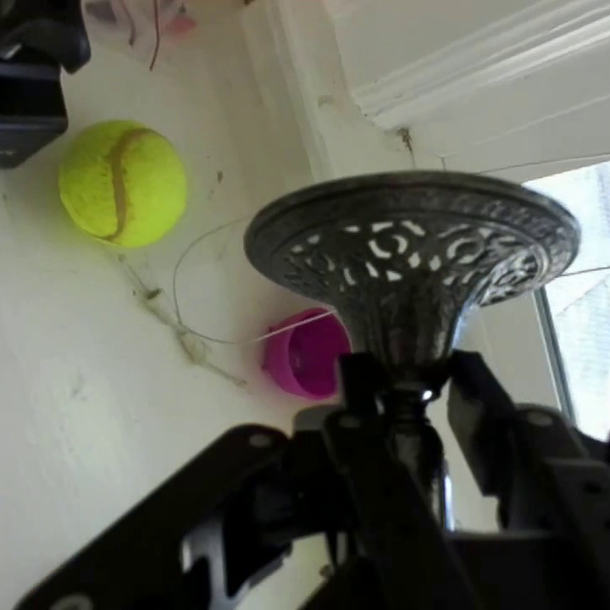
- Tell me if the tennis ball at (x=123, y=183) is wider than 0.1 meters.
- no
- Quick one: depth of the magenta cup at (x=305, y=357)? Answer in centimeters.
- Around 42.4 centimeters.
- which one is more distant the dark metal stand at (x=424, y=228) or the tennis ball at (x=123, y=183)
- The tennis ball, it's more distant.
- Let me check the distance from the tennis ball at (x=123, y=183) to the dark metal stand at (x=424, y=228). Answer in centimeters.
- The distance is about 19.8 centimeters.
